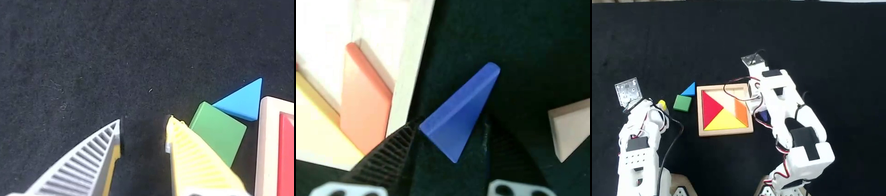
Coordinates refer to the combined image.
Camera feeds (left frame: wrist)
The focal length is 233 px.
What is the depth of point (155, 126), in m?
0.165
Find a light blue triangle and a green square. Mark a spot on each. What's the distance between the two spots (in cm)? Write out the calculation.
Light blue triangle: pixel (241, 102), depth: about 17.2 cm
Green square: pixel (218, 132), depth: about 15.8 cm
Difference across the image: about 2.9 cm
Depth difference = 17.2 - 15.8 = 1.4 cm
Total distance = sqrt(difference across the image^2 + depth difference^2) = sqrt(2.9^2 + 1.4^2) = 3.2 cm
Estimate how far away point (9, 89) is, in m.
0.161
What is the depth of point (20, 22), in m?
0.178
